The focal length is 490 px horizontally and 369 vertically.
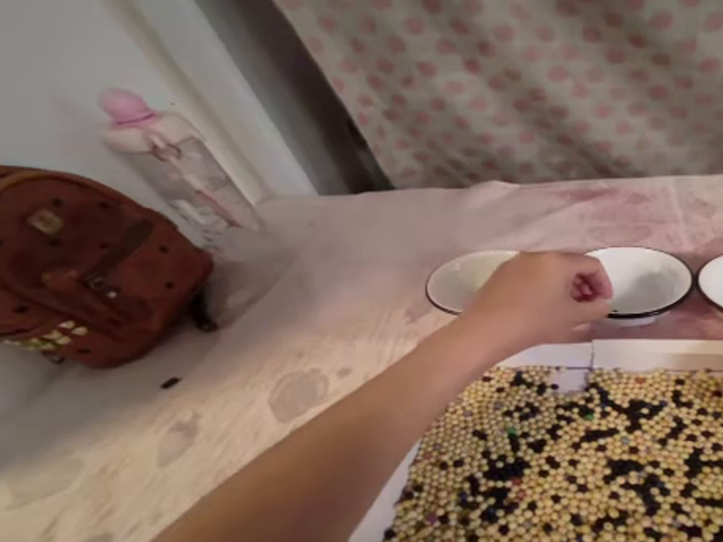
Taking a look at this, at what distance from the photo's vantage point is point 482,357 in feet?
0.943

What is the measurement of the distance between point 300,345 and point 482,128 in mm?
503

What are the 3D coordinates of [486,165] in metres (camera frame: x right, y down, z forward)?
(0.200, -0.227, 0.790)

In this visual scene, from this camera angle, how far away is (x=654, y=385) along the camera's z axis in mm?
304

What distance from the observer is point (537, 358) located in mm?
359

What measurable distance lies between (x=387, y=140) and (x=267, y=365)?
0.534 metres

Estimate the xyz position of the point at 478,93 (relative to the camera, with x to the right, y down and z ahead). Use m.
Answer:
(0.165, -0.330, 0.700)

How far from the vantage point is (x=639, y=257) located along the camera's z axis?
1.260 feet

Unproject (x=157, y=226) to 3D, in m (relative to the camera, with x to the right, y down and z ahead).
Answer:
(-0.182, -0.053, 0.567)

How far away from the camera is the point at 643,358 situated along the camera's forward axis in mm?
321

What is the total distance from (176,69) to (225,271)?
335mm

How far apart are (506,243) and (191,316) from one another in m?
0.340

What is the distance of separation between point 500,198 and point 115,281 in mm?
419

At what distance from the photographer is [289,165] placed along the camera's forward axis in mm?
817

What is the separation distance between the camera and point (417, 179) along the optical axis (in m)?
0.879

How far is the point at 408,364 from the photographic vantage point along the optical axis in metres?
0.292

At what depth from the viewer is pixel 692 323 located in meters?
0.346
